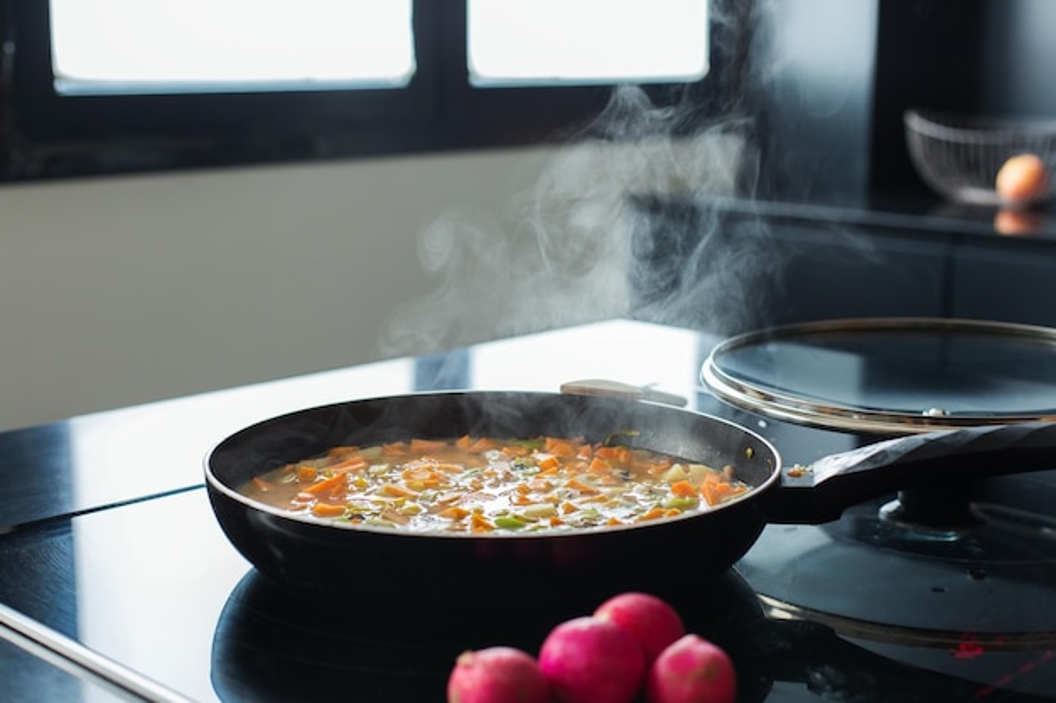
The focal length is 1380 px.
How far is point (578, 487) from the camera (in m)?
1.15
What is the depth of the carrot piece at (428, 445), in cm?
127.2
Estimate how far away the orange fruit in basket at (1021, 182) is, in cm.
343.2
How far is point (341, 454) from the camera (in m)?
1.24
